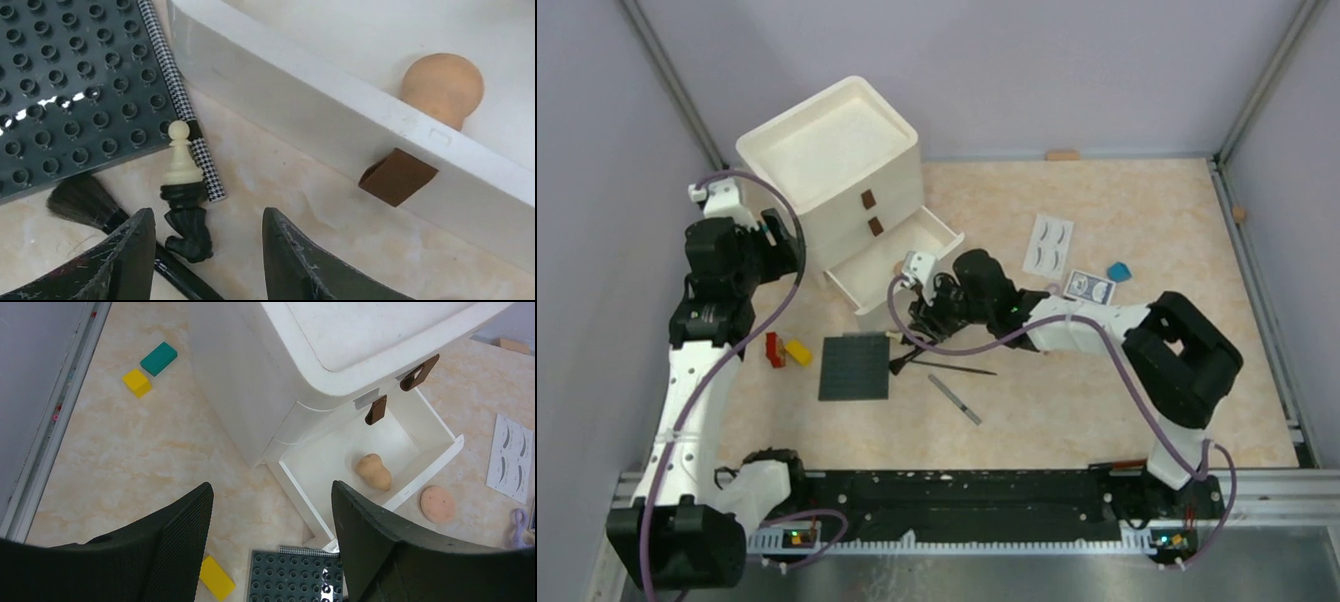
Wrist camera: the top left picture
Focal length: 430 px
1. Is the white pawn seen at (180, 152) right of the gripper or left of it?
Easy: left.
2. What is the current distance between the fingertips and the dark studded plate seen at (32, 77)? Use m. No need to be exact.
roughly 0.15 m
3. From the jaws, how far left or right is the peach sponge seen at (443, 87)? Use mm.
Roughly 111 mm right for the peach sponge seen at (443, 87).
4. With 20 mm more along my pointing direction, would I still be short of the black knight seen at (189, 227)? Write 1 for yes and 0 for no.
1
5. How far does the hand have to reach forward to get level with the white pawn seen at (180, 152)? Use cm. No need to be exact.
The white pawn seen at (180, 152): 7 cm.
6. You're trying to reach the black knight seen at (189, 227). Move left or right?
Should be left.
